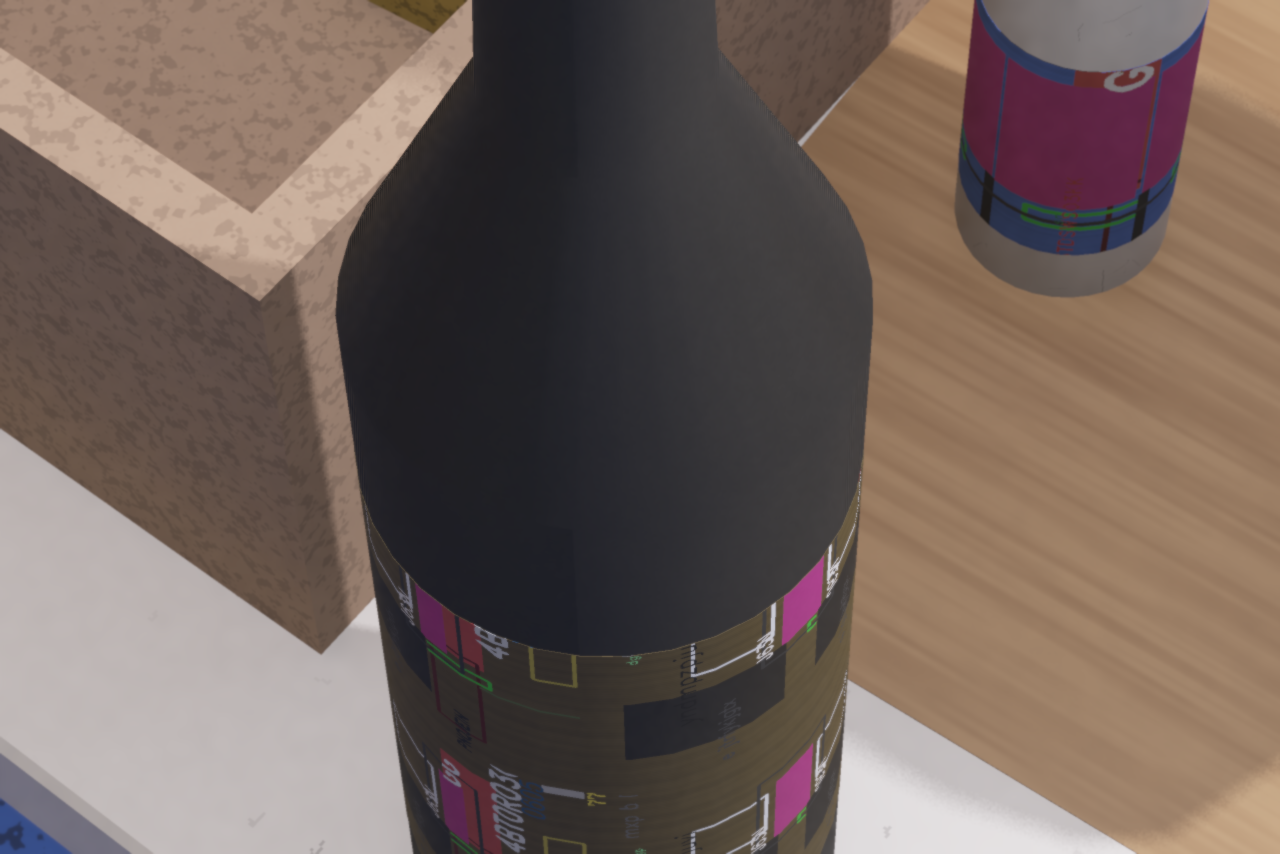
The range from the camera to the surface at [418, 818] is twenty-five inches.
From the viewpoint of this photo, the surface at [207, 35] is thirty-one inches away.
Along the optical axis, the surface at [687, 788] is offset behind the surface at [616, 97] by five inches.
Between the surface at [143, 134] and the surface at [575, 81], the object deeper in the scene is the surface at [143, 134].
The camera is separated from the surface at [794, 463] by twenty inches.
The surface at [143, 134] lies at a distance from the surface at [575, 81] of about thirteen inches.
